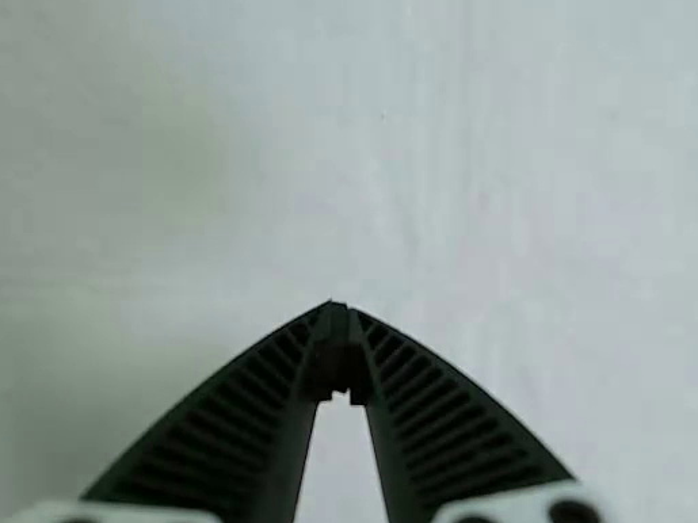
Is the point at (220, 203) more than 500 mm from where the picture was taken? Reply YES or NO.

NO.

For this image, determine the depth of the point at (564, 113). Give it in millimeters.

171 mm.

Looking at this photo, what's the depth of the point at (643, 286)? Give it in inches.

7.0 in.

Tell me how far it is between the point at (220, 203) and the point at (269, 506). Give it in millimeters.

124 mm.

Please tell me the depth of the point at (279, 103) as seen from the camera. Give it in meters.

0.184 m.

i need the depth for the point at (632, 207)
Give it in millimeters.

173 mm.

